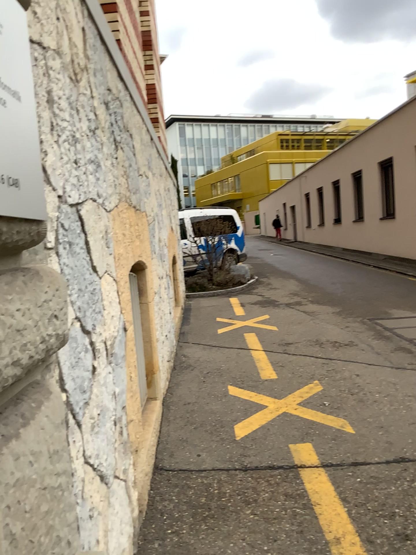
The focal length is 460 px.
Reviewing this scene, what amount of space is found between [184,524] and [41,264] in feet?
5.72

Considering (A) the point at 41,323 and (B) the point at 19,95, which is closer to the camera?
(B) the point at 19,95

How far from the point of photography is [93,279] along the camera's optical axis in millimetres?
1662

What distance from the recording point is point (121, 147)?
8.65 feet

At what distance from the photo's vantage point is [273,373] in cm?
430

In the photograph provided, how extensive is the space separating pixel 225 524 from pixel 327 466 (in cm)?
79

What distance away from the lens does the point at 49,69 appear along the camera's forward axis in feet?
4.31

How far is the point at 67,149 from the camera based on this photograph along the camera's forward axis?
56.7 inches

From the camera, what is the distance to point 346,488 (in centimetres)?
244

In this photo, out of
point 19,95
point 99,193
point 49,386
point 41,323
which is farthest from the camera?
point 99,193

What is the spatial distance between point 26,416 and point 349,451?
8.08 ft

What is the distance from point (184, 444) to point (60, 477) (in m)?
2.27

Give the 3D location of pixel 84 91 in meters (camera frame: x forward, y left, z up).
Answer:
(1.74, 0.46, 0.68)

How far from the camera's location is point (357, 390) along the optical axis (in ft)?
12.3

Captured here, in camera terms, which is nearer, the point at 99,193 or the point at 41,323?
the point at 41,323

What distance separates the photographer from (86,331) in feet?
4.97

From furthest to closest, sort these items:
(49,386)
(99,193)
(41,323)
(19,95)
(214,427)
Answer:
(214,427) → (99,193) → (49,386) → (41,323) → (19,95)

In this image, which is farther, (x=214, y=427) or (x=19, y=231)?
(x=214, y=427)

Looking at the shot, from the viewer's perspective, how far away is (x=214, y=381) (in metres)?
4.18

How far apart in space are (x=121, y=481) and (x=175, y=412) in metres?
1.79

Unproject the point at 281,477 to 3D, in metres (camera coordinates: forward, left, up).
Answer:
(2.61, -0.42, -1.16)

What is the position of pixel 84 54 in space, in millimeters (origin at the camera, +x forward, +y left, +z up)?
(1796, 477, 846)

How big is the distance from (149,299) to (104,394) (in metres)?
1.47
